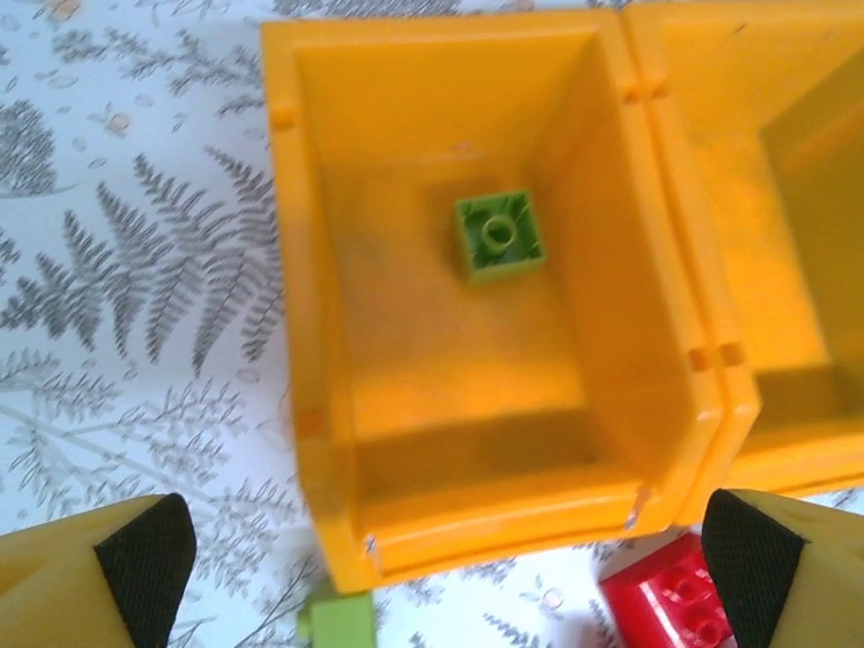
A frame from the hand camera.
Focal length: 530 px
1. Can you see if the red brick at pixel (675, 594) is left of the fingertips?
No.
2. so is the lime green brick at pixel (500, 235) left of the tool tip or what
No.
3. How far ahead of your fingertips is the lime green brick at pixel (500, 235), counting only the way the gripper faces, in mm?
146 millimetres.
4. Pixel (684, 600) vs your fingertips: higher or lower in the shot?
Lower.
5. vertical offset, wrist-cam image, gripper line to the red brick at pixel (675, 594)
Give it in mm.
Down 104 millimetres.
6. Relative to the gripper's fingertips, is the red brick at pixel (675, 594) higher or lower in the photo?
Lower.
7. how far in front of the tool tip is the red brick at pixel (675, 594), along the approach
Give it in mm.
62 millimetres.
